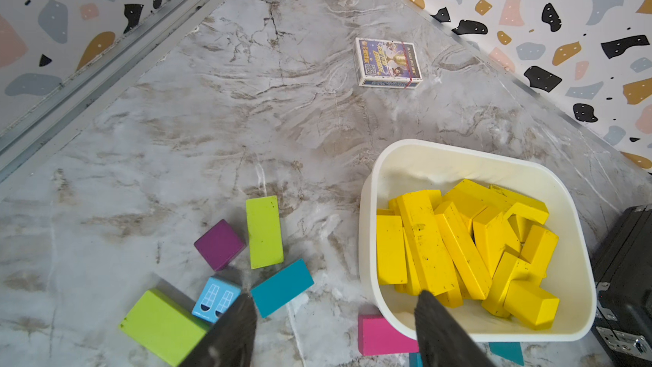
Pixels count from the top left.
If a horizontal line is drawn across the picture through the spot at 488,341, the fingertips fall above it.
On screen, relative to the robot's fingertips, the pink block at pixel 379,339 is lower.
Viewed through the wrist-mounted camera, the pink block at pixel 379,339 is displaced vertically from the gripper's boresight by 16 cm down.
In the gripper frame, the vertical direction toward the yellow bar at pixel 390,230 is down.
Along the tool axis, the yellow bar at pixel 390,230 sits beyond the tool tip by 13 cm.
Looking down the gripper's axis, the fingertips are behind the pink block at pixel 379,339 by 8 cm.
